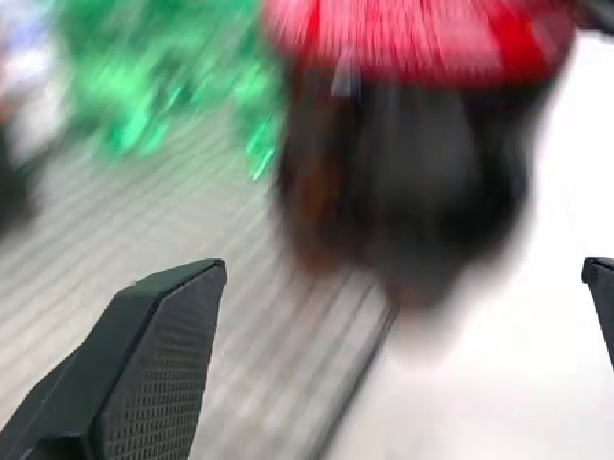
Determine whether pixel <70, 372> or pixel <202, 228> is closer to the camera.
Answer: Pixel <70, 372>
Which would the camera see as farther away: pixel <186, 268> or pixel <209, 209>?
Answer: Pixel <209, 209>
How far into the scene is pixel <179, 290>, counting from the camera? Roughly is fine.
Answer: 3 inches
